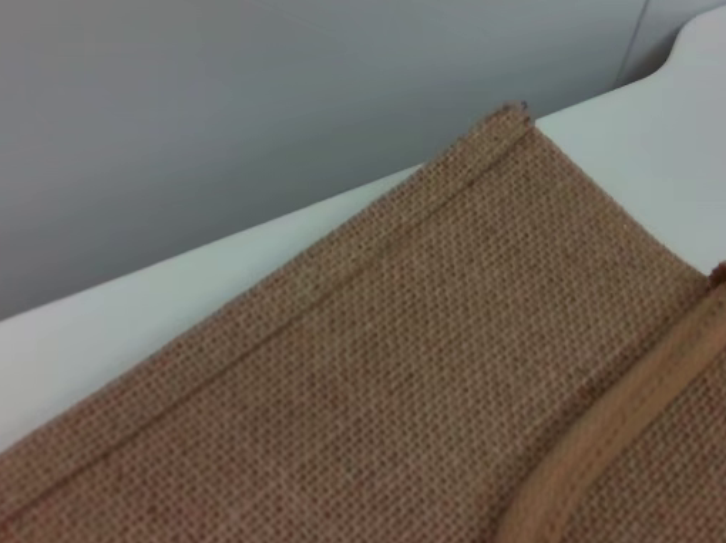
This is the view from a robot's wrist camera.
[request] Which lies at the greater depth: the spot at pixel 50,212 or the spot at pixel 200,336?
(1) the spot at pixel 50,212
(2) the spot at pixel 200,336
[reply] 1
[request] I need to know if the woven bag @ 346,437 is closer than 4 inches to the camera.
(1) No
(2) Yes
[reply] 1
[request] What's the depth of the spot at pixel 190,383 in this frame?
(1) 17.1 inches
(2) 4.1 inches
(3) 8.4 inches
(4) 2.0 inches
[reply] 3
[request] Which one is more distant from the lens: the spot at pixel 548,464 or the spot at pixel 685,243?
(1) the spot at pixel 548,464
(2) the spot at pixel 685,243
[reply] 2
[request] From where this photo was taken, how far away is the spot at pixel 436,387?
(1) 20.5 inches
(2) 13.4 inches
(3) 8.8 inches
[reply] 3
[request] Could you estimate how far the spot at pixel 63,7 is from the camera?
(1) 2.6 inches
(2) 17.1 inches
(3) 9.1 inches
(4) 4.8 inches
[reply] 3
